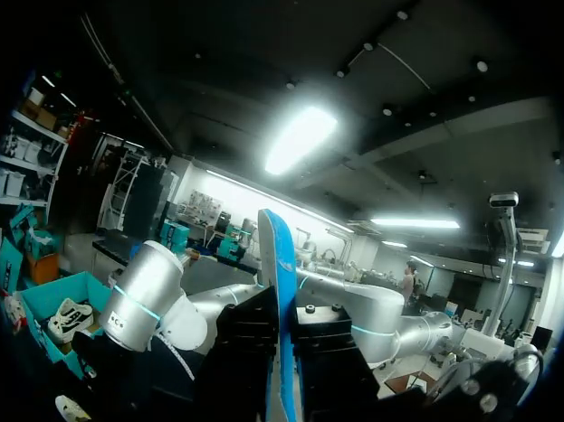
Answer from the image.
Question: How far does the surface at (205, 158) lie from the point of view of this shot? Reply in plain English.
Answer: About 3.86 meters.

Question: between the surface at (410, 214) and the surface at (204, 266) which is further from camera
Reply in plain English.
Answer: The surface at (410, 214) lies farther out.

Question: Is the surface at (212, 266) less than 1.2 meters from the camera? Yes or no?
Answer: no

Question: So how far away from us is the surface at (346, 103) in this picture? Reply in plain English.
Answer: 1.69 meters from the camera.

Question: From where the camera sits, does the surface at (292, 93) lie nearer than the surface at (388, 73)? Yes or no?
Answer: no

